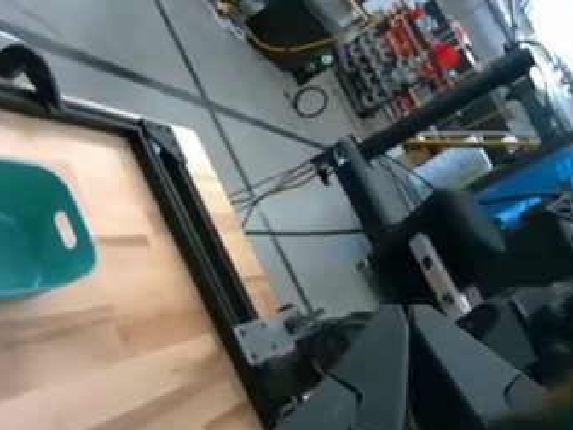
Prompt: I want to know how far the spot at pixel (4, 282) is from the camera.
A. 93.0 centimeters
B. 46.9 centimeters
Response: B

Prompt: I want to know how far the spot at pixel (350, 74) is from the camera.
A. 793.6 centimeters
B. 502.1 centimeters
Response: B

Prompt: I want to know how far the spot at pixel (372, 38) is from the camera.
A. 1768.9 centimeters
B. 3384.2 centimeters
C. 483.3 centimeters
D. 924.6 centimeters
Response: C

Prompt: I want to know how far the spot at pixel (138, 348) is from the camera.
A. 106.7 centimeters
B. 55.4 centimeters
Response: B

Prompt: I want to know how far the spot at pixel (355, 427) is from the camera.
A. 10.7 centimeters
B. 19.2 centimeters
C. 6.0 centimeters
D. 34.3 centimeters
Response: C

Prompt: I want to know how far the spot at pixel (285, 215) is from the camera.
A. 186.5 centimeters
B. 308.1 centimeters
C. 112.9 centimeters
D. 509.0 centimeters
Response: B

